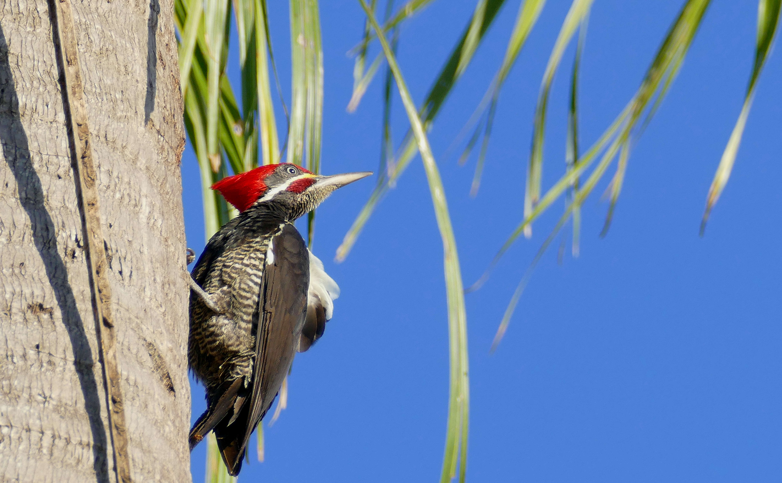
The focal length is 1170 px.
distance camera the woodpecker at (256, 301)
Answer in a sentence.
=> The woodpecker at (256, 301) sits 1.102 m from the camera.
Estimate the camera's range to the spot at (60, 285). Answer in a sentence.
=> The picture puts the spot at (60, 285) at a depth of 0.693 m.
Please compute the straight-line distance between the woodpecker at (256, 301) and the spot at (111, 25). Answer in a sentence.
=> The Euclidean distance from the woodpecker at (256, 301) to the spot at (111, 25) measures 0.372 m.
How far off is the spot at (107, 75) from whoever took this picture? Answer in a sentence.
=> The spot at (107, 75) appears at a camera distance of 0.776 m.
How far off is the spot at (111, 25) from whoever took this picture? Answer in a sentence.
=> From the viewpoint of this photo, the spot at (111, 25) is 0.796 m away.
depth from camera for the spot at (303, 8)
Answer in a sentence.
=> The spot at (303, 8) sits 0.880 m from the camera.
